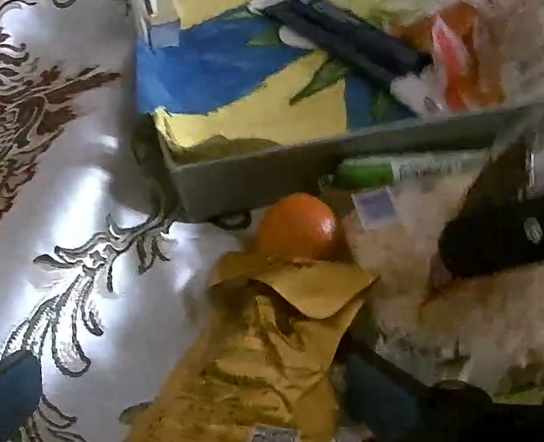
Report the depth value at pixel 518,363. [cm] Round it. Roughly 15 cm.
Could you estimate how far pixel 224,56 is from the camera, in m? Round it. Roughly 0.32 m.
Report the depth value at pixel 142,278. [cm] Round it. Roughly 20 cm.
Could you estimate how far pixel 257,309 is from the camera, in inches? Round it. Roughly 7 in.
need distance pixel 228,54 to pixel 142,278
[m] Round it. Roughly 0.18 m.
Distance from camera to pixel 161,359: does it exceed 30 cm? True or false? False.
